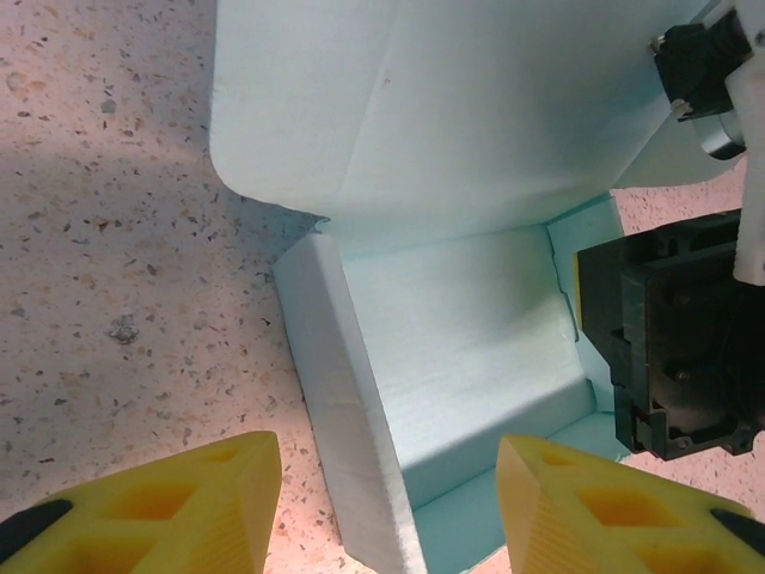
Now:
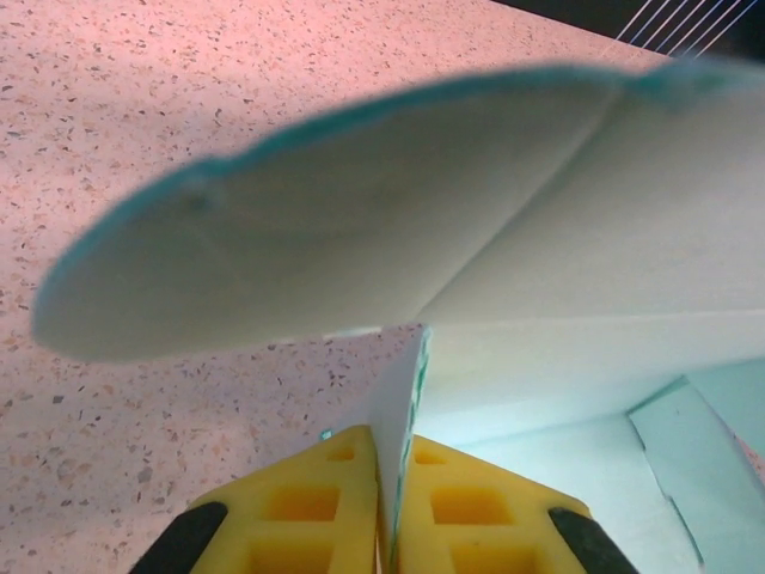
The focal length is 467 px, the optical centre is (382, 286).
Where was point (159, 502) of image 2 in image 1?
[128, 134]
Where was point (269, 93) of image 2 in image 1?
out of view
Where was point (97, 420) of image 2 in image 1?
[43, 40]
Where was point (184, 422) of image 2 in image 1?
[146, 65]
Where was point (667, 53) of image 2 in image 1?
out of view
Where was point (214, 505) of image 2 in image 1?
on the gripper
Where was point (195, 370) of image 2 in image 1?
[152, 16]
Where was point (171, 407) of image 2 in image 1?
[129, 47]
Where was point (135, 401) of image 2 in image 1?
[86, 31]
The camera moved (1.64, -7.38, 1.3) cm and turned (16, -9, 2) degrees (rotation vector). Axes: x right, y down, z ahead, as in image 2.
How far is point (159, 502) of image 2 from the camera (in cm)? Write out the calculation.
In image 1: (128, 134)
Lens distortion: small
Without the rotation = (128, 134) rotated by (-16, 9, -2) degrees = (223, 282)
Disparity in y = 282 − 502 = -220 px
Pixels from centre = 282 − 286 = -4 px
Depth = (focal length × move down − pixels from centre × move ahead) ÷ disparity = (467 × (-7.38) − (-4) × 1.3) ÷ (-220) = (-3446.46 − (-5.2)) ÷ (-220) = -3441.26 ÷ (-220) = 15.6 cm
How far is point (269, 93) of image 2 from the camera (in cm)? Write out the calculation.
In image 1: out of view, so can't triangulate
Estimated depth ≈ 25.3 cm
